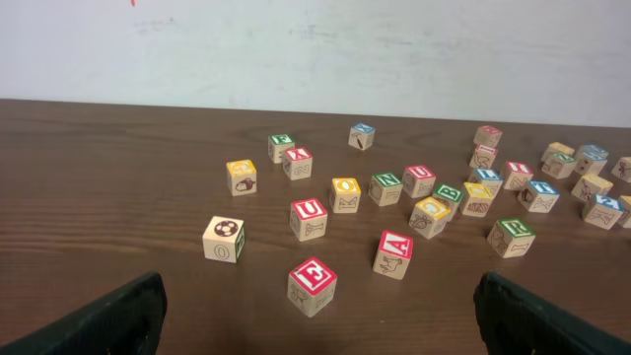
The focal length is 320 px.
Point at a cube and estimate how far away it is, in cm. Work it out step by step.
Pixel: (312, 282)
Endpoints: (293, 303), (328, 268)
Size in pixels = sqrt((328 - 293)**2 + (303 - 268)**2) = 49 px
Physical size ~ 4.1 cm
Distance from the camera = focal length * physical size / size in pixels = 320 * 4.1 / 49 = 26.8 cm
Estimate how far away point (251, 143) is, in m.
0.496
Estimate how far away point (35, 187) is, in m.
0.361
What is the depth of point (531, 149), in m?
0.584
